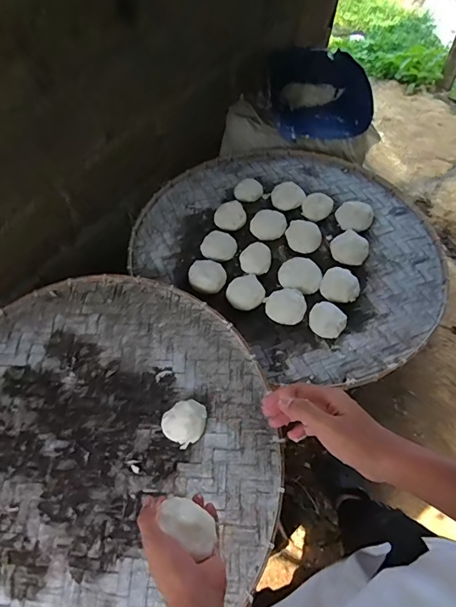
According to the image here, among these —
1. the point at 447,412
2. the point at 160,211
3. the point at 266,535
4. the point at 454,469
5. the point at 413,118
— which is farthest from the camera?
the point at 413,118

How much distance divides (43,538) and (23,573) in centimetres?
5.4

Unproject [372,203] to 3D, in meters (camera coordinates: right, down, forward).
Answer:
(0.371, -0.256, 1.076)

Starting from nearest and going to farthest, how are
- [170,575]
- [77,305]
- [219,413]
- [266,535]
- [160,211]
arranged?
[170,575] < [266,535] < [219,413] < [77,305] < [160,211]

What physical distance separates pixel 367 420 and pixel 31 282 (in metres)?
0.870

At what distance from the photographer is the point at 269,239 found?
3.328 ft

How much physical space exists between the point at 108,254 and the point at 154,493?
2.309ft

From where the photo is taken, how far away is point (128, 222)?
119.3 cm

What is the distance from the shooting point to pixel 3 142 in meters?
0.751

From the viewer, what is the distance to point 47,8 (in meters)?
0.709

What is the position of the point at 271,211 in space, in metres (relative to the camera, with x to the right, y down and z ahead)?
(0.103, -0.221, 1.004)

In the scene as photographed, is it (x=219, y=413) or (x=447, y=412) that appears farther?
(x=447, y=412)

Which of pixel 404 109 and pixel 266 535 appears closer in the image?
pixel 266 535

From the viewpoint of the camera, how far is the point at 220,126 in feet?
4.287

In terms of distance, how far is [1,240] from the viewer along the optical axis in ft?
2.847

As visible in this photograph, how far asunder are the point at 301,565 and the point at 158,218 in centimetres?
106.8

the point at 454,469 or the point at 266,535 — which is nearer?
the point at 454,469

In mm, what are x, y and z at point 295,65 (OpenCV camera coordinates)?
(207, -730, 1284)

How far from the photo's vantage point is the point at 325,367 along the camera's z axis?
826mm

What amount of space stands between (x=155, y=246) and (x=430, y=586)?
83.2cm

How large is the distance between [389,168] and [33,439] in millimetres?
2289

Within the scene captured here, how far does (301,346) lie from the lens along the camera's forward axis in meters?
0.853

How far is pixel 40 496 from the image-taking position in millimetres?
706
